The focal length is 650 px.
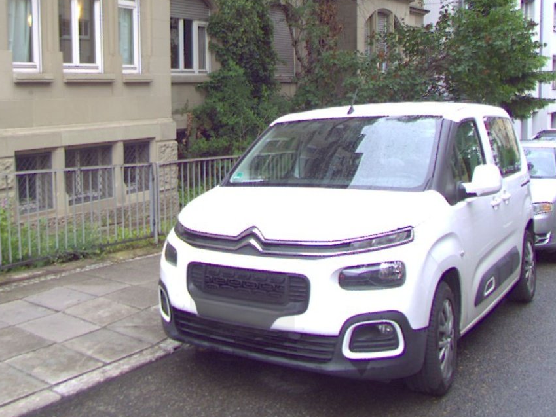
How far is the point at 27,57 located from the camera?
30.1 ft

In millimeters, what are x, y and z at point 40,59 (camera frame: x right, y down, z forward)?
(-3553, -2135, 9219)

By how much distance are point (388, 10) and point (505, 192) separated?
53.3ft

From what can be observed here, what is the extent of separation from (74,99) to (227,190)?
589 centimetres

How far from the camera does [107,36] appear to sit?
10.2m

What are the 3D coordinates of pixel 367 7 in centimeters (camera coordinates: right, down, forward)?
(251, -550, 1898)

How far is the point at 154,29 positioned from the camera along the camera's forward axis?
11095mm

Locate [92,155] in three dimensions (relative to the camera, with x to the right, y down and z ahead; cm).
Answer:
(-314, -84, 1076)

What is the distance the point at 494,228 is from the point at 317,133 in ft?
5.61

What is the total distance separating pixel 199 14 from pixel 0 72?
22.5 ft

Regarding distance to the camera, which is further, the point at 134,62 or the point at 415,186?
the point at 134,62

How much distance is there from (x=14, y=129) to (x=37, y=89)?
699 millimetres

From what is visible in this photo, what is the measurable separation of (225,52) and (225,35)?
15.8 inches

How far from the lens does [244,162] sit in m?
5.19

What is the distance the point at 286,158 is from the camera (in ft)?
20.4

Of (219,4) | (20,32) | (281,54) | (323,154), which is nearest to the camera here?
(323,154)

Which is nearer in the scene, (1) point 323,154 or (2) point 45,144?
(1) point 323,154

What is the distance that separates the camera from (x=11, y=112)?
8.57 m

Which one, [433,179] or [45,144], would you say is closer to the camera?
[433,179]

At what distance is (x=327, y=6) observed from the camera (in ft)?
49.1

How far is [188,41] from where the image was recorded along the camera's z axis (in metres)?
16.1

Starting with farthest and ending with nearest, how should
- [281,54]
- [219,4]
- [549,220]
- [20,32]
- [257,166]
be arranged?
[281,54] → [219,4] → [20,32] → [549,220] → [257,166]

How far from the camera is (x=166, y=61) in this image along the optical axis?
531 inches
